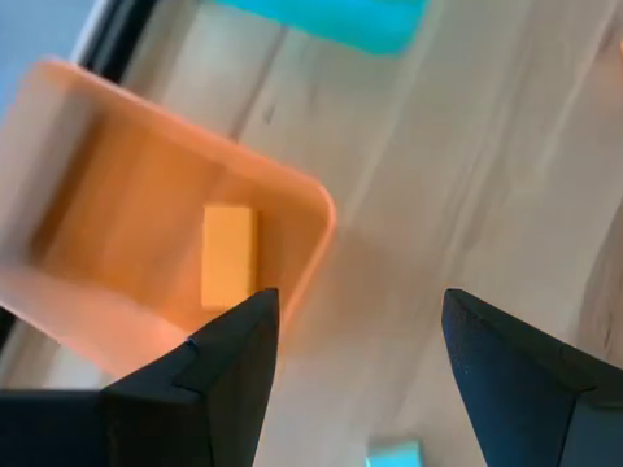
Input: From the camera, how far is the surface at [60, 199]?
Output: That's 28.7 centimetres.
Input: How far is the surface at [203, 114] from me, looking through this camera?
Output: 28.2 centimetres from the camera.
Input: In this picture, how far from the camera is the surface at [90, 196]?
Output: About 29.2 centimetres from the camera.
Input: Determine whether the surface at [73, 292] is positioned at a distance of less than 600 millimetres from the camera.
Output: Yep
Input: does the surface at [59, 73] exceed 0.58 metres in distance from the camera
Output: Nope
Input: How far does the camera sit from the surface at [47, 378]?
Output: About 29.0 centimetres from the camera.
